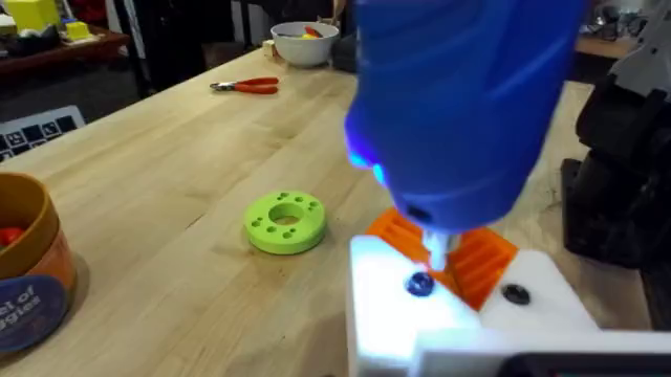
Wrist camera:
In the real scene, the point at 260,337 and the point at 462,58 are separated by twenty-nine centimetres, point to point.
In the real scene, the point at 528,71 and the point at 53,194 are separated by fifty-four centimetres, point to point.
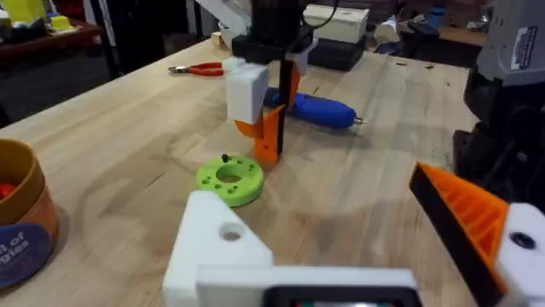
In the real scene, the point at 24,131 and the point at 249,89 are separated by forty-four centimetres, point to point.
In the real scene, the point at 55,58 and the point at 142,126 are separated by three hundred sixty-nine centimetres, point to point.
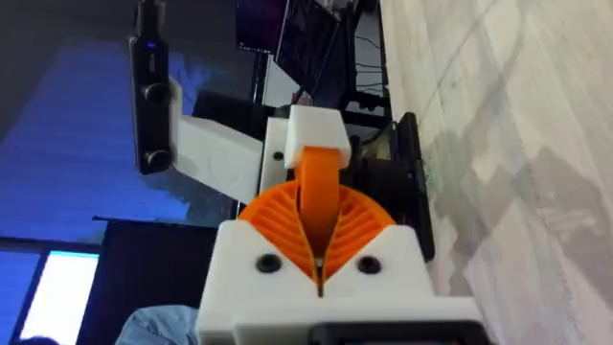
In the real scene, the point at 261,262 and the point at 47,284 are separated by two hundred sixty-eight centimetres, point to point.
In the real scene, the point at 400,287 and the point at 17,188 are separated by two hundred ninety centimetres, point to point.
